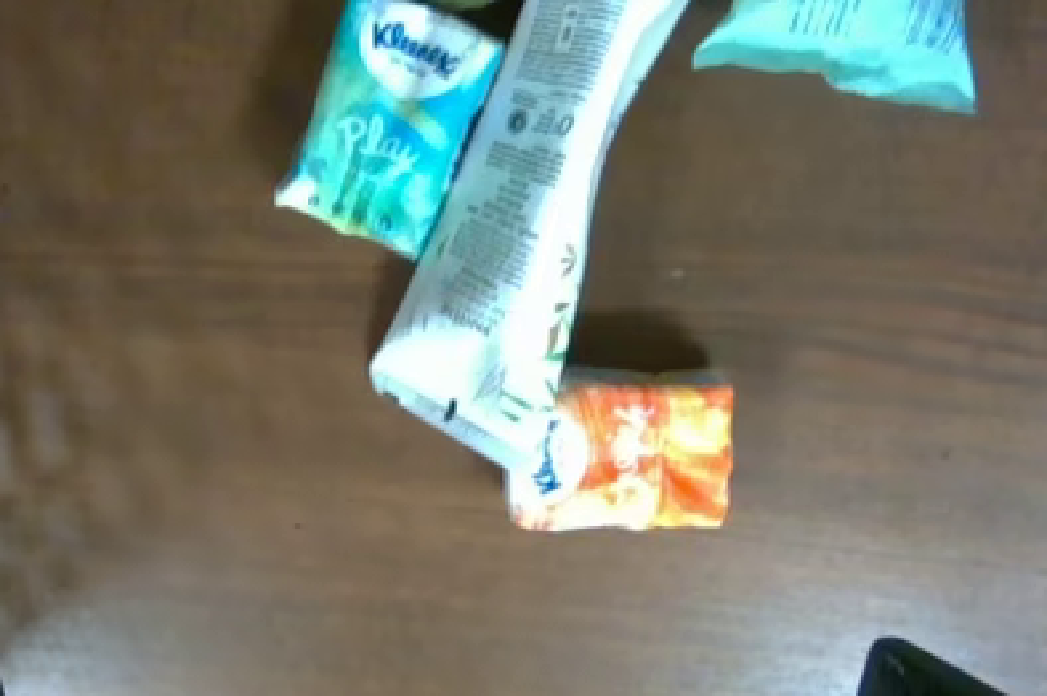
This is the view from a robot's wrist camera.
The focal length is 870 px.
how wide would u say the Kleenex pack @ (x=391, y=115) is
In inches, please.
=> 2 inches
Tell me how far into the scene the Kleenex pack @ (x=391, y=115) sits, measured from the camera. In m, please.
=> 0.27 meters
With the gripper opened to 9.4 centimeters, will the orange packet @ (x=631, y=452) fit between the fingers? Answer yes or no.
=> yes
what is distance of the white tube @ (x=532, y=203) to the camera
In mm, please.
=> 257 millimeters
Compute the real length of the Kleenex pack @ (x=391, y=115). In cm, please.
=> 8 centimeters
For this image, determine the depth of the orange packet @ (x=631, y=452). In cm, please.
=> 29 centimeters
